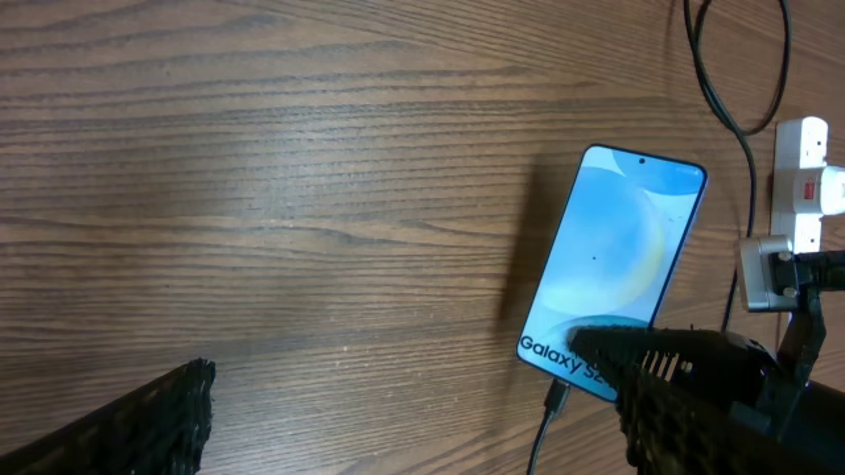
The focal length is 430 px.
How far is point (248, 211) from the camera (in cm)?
25.0
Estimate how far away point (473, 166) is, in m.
0.313
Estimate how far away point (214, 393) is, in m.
0.249
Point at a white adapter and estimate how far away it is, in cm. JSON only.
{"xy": [808, 193], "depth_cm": 44.1}
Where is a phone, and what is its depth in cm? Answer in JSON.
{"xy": [638, 190], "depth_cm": 27.3}
